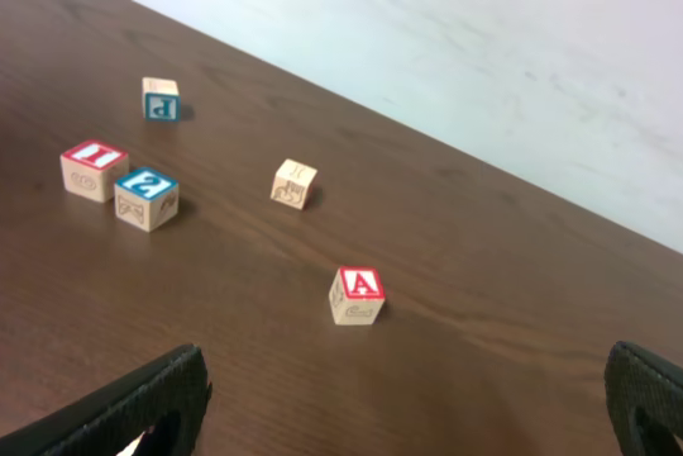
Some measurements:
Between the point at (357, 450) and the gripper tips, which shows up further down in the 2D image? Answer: The point at (357, 450).
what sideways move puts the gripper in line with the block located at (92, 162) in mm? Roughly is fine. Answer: 218 mm to the left.
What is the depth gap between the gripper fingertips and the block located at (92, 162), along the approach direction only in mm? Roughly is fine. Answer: 206 mm.
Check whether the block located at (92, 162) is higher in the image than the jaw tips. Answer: Yes.
